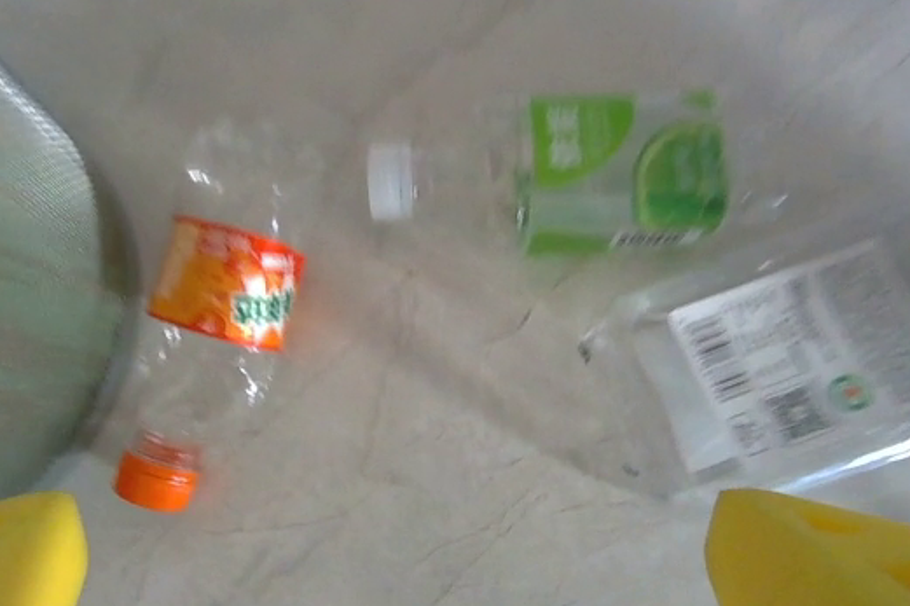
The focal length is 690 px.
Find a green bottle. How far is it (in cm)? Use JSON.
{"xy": [606, 172], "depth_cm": 25.8}
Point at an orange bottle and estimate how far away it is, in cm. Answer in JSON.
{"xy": [224, 285], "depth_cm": 25.3}
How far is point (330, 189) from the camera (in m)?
0.32
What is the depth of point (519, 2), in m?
0.34
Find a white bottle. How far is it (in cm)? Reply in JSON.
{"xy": [792, 372], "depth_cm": 23.9}
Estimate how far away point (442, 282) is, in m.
0.31
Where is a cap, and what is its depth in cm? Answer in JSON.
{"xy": [156, 472], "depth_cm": 25.9}
